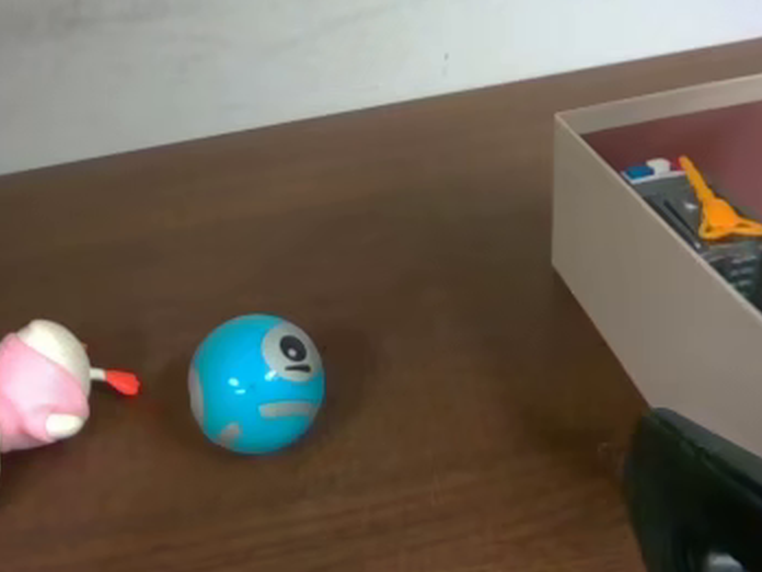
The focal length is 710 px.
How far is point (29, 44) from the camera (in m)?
0.589
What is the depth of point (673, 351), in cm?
27.3
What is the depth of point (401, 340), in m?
0.366
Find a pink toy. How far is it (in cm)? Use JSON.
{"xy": [20, 408], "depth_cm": 32.1}
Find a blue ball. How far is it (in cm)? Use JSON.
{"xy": [255, 369], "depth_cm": 28.9}
